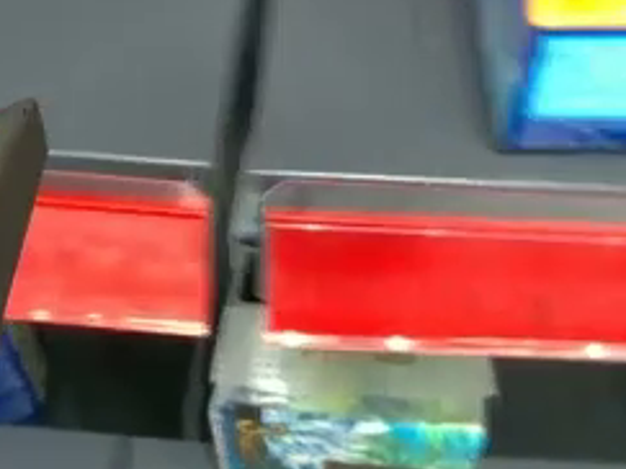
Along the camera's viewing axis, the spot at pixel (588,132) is 225 mm out.
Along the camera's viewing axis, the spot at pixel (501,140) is 231 mm out.
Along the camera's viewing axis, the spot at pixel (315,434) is 441 mm out.
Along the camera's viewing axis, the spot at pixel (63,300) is 236 mm out.
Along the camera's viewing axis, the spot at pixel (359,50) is 256 mm out.
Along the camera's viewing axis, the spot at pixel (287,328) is 240 mm out.
